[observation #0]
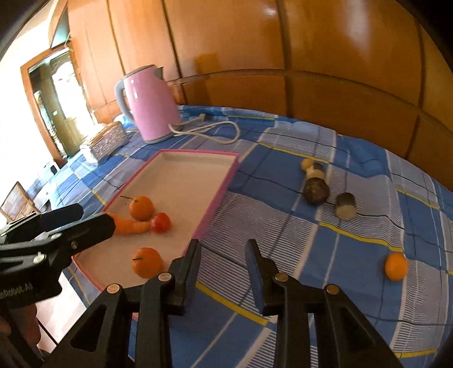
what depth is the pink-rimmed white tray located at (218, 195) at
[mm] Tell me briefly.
Approximately 254 mm.
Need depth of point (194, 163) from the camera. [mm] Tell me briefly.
Somewhere near 357 mm.
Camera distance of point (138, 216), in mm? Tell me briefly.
Close to 252 mm.
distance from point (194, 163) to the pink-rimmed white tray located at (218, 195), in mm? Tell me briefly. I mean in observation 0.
That's roughly 134 mm.
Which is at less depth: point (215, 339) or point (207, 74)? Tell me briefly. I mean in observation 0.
Point (215, 339) sits closer.
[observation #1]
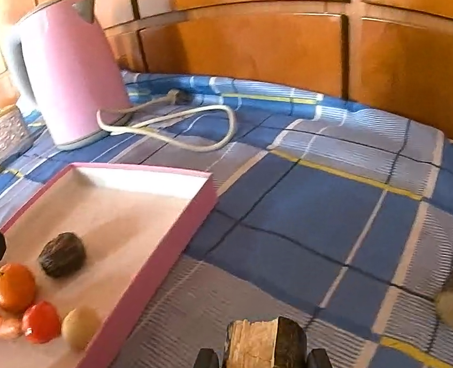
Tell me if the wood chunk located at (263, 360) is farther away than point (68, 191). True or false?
false
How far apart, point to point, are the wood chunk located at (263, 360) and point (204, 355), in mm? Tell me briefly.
The distance is about 21 mm.
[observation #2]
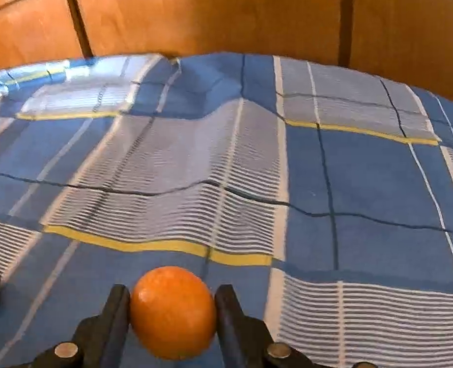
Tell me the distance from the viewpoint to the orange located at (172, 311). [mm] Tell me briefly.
Its depth is about 90 mm.
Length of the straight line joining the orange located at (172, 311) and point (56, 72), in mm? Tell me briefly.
That's roughly 486 mm.
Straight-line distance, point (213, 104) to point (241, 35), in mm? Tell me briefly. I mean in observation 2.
Straight line: 161 mm.
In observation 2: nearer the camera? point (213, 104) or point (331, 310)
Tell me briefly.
Point (331, 310) is closest.
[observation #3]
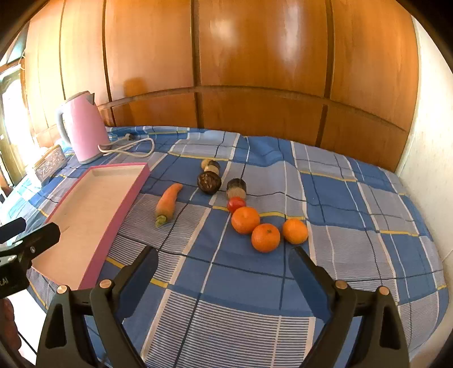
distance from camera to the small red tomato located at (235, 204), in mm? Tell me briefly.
That's 278 mm.
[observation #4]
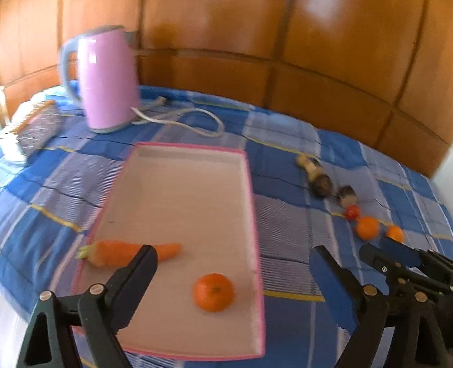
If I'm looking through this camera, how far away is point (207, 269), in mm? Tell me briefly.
About 214 mm.
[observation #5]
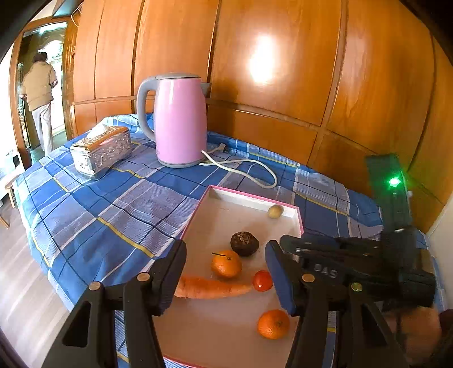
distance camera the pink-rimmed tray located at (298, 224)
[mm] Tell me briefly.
It's 297 mm away.
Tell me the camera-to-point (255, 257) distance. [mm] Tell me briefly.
Close to 262 mm.
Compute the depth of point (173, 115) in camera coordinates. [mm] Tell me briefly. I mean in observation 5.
The camera is 369 mm from point (173, 115).
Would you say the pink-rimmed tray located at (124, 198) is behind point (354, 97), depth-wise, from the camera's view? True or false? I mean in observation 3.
false
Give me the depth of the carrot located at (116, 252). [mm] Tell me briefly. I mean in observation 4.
That's 173 mm.
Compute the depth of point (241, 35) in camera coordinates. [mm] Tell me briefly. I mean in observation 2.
Estimated at 384 mm.
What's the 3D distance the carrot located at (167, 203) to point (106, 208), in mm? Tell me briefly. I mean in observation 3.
Somewhere around 140 mm.
